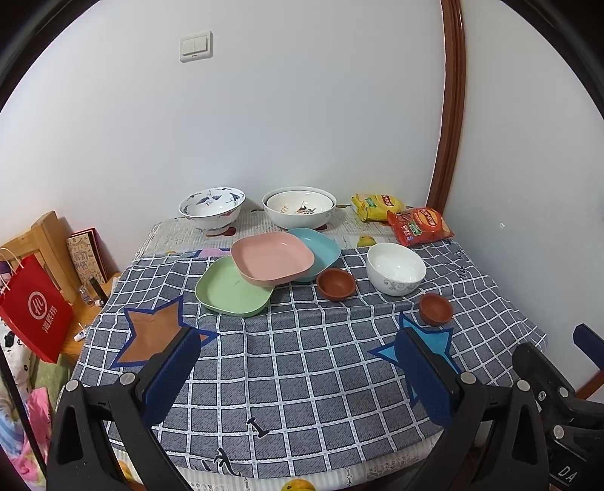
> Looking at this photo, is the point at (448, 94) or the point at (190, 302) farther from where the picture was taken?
The point at (448, 94).
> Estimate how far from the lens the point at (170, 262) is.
473 mm.
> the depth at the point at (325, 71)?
486 mm.
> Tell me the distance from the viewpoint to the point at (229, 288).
433 mm.
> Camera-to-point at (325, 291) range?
423 mm.
